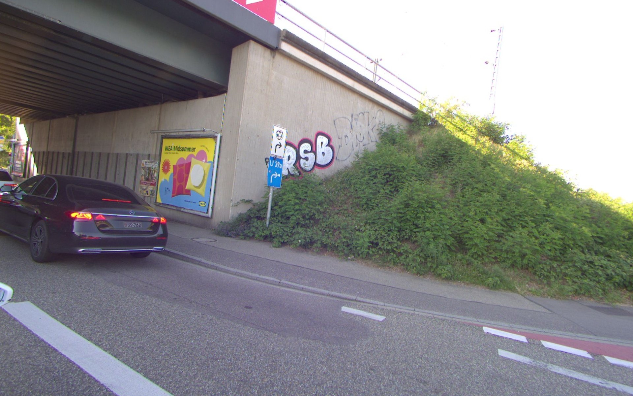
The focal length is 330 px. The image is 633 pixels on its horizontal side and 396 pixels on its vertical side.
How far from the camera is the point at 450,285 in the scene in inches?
289

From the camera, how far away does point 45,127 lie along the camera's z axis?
2326 centimetres

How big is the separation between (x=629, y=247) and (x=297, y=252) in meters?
9.54

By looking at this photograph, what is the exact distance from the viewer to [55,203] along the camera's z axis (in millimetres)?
5488

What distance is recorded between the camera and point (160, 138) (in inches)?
523

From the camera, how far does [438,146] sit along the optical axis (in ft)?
41.8

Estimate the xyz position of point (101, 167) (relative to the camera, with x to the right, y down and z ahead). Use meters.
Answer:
(-11.30, -1.99, 16.95)

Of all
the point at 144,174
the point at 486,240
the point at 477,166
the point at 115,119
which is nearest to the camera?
the point at 486,240

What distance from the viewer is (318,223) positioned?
401 inches

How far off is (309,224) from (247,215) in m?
2.09

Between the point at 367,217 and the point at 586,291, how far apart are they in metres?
5.37

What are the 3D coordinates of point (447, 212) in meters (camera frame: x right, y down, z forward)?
(3.47, 0.13, 8.71)

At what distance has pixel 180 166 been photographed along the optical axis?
40.1ft

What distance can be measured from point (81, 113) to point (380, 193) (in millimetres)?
20711

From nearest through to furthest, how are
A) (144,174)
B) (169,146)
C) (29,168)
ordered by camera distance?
1. (169,146)
2. (144,174)
3. (29,168)

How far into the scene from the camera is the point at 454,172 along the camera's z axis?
10.3 m

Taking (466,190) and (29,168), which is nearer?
(466,190)

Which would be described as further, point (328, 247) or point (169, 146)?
point (169, 146)

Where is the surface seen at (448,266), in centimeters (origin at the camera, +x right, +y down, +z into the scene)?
(315, 137, 782)

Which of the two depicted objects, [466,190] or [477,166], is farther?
[477,166]

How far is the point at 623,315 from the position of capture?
6623 millimetres

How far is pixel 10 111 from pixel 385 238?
99.1 ft

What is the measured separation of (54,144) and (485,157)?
25722 mm
